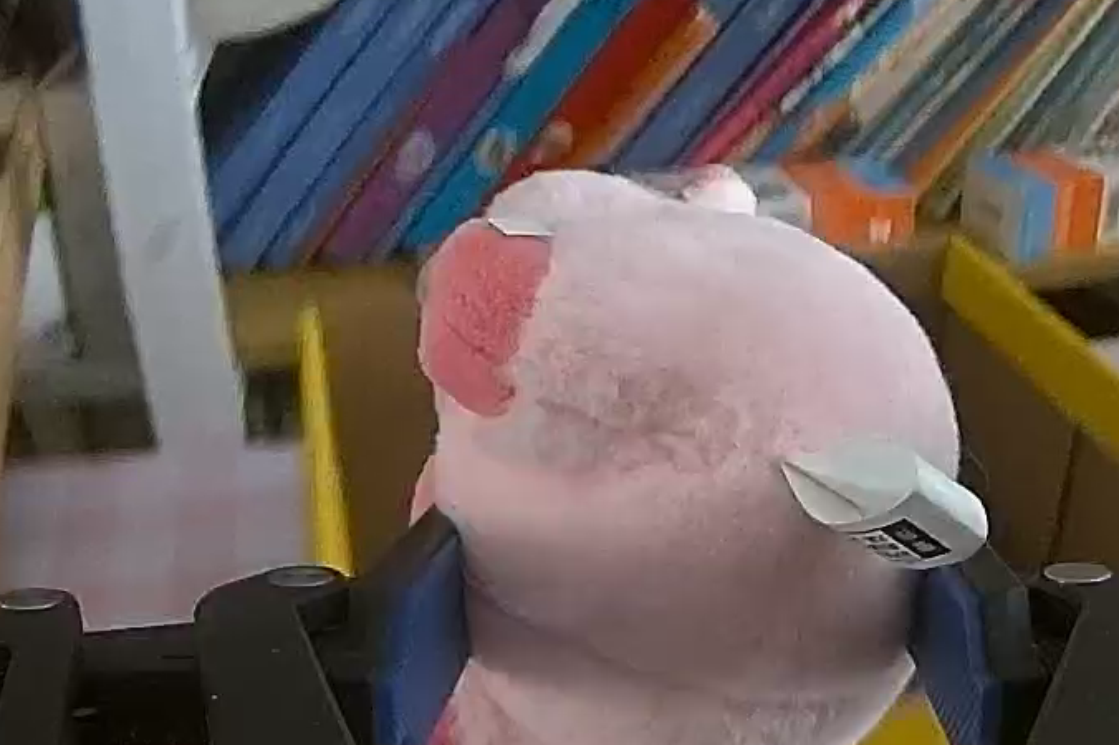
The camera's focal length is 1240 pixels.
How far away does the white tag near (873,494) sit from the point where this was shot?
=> 110 mm
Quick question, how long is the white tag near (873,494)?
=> 19 mm
